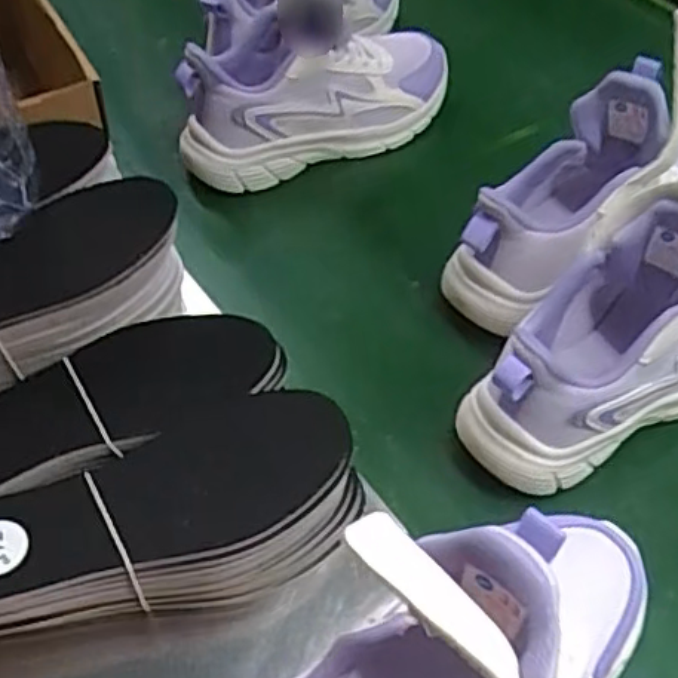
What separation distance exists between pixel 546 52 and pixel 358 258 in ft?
1.017

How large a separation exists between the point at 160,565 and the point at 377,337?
0.242 metres

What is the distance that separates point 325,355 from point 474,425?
12.2cm

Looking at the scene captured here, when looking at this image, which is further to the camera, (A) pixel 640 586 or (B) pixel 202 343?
(B) pixel 202 343

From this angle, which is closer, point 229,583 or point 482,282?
point 229,583

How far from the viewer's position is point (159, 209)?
46.9 centimetres

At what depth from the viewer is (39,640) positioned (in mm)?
409

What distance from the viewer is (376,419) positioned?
0.526 m

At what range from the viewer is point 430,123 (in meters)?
0.678

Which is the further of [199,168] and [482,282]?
[199,168]

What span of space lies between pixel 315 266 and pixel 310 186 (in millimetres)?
78

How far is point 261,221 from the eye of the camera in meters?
0.642

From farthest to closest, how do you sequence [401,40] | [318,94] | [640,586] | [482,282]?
[401,40], [318,94], [482,282], [640,586]

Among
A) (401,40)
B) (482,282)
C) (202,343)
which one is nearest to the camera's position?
(202,343)

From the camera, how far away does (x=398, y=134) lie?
2.175ft

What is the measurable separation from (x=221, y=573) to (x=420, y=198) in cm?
36.2

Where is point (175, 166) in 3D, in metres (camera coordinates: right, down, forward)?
(-0.122, -0.128, 0.634)

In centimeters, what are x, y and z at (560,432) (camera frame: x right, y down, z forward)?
(11.8, 5.0, 45.4)

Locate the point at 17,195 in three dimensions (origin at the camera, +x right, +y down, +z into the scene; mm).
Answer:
(-176, -79, 462)

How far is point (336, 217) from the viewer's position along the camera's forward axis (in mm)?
643

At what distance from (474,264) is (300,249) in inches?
5.80

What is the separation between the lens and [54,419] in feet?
1.392

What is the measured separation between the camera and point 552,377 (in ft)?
1.394
